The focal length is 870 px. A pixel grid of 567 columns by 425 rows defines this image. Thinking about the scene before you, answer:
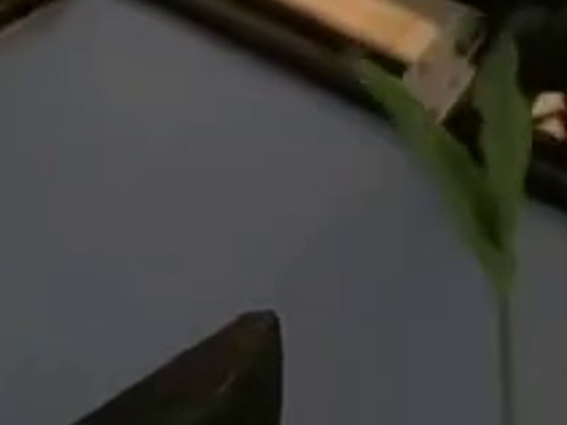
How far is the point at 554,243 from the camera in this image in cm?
67.0

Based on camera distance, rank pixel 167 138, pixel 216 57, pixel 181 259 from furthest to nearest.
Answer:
pixel 216 57, pixel 167 138, pixel 181 259

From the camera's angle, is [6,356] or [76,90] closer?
[6,356]

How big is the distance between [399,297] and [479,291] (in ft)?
0.213

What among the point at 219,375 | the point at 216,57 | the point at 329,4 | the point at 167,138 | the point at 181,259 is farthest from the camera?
the point at 329,4

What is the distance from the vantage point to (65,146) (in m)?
0.634

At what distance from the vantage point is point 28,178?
60.5 cm

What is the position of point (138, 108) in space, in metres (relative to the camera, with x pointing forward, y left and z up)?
(0.680, 0.107, 0.078)

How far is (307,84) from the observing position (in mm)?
751

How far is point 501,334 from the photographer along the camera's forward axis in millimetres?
576

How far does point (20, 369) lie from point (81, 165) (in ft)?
0.565

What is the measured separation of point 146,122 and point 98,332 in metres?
0.199

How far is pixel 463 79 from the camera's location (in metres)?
0.769

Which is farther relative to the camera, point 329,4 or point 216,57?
point 329,4

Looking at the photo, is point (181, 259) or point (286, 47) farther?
point (286, 47)

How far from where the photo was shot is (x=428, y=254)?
633 millimetres

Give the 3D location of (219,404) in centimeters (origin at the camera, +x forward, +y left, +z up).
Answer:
(8.3, 0.6, -1.8)

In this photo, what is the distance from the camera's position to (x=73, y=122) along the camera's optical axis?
0.655 m

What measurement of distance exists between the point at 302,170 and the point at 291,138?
0.037 meters

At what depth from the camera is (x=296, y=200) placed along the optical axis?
64.4 cm

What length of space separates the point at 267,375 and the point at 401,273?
522 millimetres

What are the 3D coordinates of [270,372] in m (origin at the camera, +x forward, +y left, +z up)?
(0.101, 0.001, -0.018)
